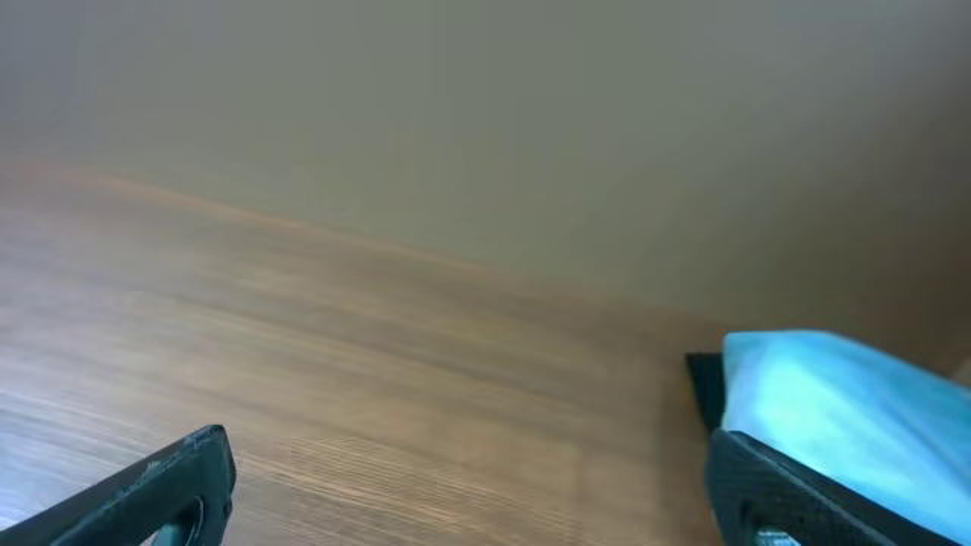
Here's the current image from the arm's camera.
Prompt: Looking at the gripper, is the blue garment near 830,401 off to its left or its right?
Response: Right

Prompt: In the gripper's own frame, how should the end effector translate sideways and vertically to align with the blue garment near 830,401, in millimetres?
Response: Right 245 mm, then down 154 mm

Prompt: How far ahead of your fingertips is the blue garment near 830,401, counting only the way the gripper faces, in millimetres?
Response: Approximately 204 mm

